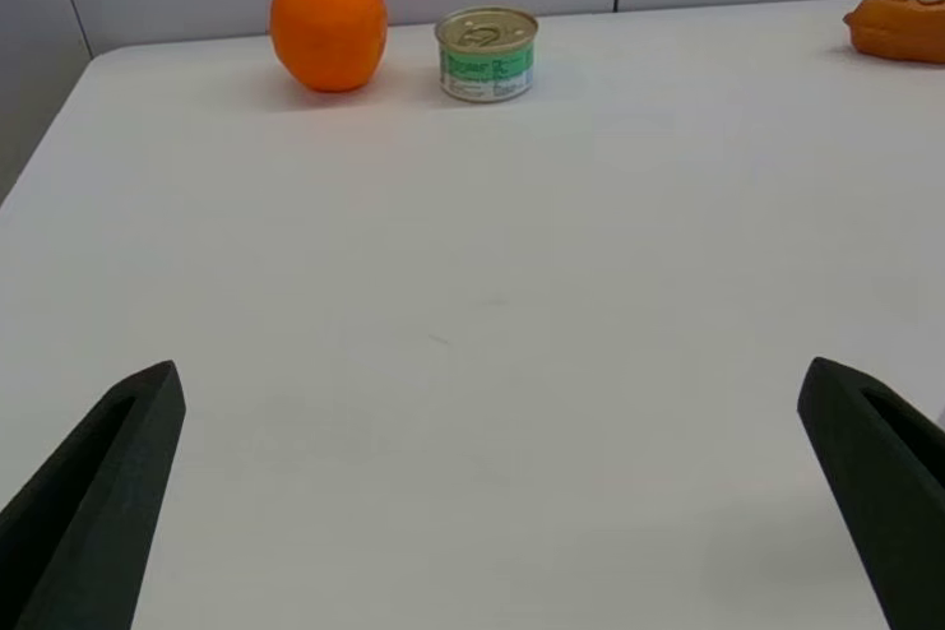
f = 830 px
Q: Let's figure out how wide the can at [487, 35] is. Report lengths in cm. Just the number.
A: 5.8
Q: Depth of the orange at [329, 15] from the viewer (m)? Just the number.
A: 0.499
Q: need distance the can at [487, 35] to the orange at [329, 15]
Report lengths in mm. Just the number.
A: 99
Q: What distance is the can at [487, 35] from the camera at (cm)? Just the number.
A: 51.7
